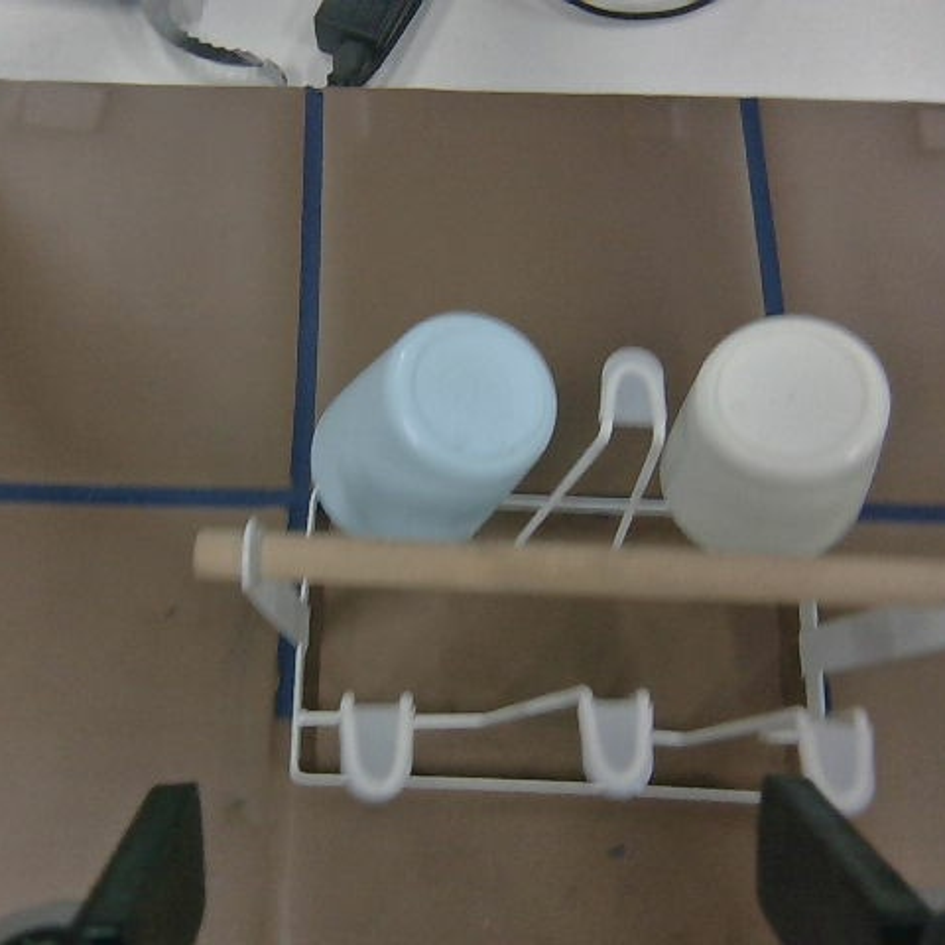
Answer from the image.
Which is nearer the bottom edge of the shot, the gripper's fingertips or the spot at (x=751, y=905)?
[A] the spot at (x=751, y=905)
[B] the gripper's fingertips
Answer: [A] the spot at (x=751, y=905)
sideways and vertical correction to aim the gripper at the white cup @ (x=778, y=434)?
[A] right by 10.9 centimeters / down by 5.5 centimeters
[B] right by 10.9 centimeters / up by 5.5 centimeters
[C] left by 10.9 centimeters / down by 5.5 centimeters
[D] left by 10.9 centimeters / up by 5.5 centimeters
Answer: [B] right by 10.9 centimeters / up by 5.5 centimeters
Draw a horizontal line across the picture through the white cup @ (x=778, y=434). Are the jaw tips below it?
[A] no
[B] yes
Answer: [B] yes
